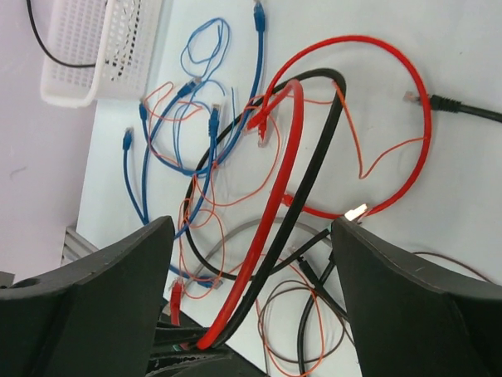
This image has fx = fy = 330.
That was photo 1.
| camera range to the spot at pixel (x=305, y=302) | 33.8 cm |
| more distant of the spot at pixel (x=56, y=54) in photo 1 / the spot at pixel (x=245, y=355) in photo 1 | the spot at pixel (x=56, y=54) in photo 1 |
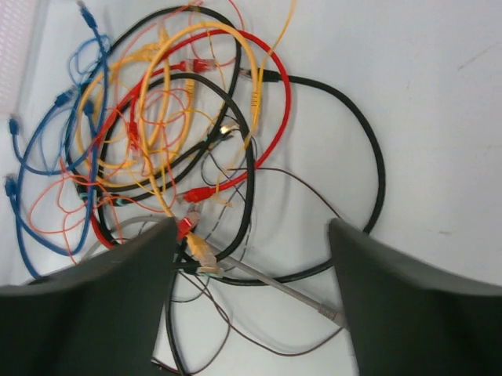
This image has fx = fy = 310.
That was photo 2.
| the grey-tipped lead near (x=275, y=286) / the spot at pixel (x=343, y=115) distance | 16.8 cm |
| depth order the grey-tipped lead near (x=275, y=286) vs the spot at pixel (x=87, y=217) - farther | the spot at pixel (x=87, y=217) |
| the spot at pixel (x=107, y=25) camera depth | 44.8 cm |
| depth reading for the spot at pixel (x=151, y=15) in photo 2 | 40.1 cm |
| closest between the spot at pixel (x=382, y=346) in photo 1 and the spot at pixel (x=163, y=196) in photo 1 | the spot at pixel (x=382, y=346) in photo 1 |
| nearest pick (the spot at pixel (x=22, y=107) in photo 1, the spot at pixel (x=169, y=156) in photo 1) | the spot at pixel (x=169, y=156) in photo 1 |
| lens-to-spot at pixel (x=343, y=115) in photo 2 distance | 28.1 cm |
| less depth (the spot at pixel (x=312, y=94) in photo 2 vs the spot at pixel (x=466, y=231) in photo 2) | the spot at pixel (x=466, y=231) in photo 2 |
